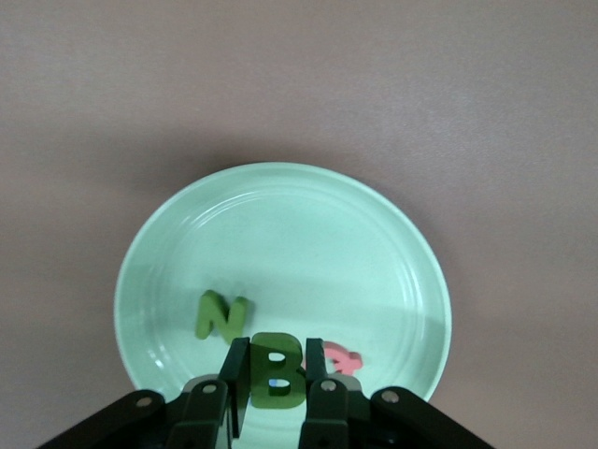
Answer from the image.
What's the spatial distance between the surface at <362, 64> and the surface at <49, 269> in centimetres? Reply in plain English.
Estimated: 23.9 centimeters.

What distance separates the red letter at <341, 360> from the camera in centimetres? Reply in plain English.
It's roughly 23.2 centimeters from the lens.

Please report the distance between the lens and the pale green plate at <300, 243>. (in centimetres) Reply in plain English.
Close to 22.3 centimeters.

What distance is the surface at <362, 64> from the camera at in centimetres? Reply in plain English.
Depth: 20.1 centimeters.

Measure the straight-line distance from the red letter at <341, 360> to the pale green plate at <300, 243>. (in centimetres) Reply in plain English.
Roughly 8.1 centimeters.

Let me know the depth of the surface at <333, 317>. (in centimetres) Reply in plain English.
Approximately 23.2 centimeters.

